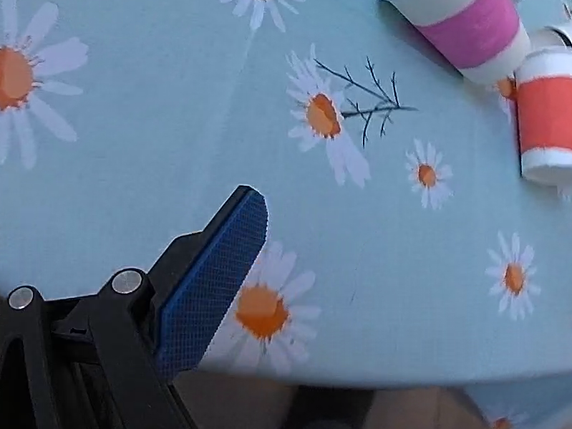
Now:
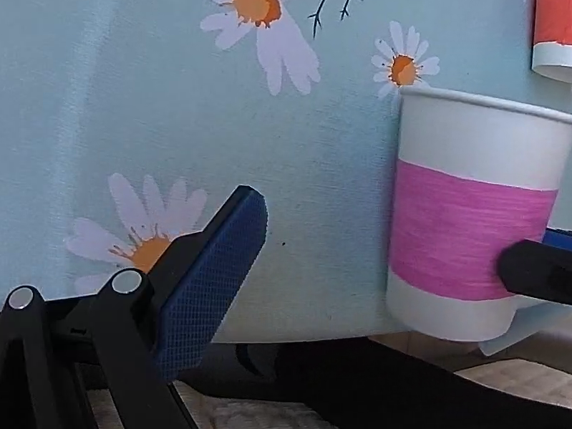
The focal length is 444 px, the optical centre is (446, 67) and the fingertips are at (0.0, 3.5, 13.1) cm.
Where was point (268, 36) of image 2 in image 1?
[333, 145]
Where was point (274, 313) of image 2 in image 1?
[346, 356]
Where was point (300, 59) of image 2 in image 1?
[356, 163]
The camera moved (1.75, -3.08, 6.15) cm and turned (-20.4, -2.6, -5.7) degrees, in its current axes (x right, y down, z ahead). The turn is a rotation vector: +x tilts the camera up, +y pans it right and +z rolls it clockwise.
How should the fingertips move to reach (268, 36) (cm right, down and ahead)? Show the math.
Match in image 1: (333, 145)
Lens distortion: small
Without the rotation = (333, 145) rotated by (20.4, 2.6, 5.7) degrees = (355, -25)
Parallax in x = 355 - 268 = 87 px
Pixels from centre = 355 - 446 = -91 px
Depth = (focal length * move right - pixels from centre * move ahead) / parallax = (444 * 1.75 - (-91) * 6.15) / 87 = (777 - (-559.65)) / 87 = 1336.65 / 87 = 15.4 cm
Right of the camera ~ -6.5 cm
Down from the camera ~ -1.1 cm
Offset = (right, down, depth) - fingertips = (-6.5, -1.1, 15.4) - (0.0, 3.5, 13.1) = (-6.5, -4.6, 2.3) cm
Between the fingers? no
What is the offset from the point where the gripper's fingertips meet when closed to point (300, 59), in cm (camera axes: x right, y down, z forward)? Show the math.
Match in image 1: (356, 163)
Lens distortion: small
Without the rotation = (356, 163) rotated by (20.4, 2.6, 5.7) degrees = (377, -5)
Parallax in x = 377 - 300 = 77 px
Pixels from centre = 377 - 446 = -69 px
Depth = (focal length * move right - pixels from centre * move ahead) / parallax = (444 * 1.75 - (-69) * 6.15) / 77 = (777 - (-424.35)) / 77 = 1201.35 / 77 = 15.6 cm
Right of the camera ~ -5.3 cm
Down from the camera ~ -0.3 cm
Offset = (right, down, depth) - fingertips = (-5.3, -0.3, 15.6) - (0.0, 3.5, 13.1) = (-5.3, -3.8, 2.5) cm
Between the fingers? no
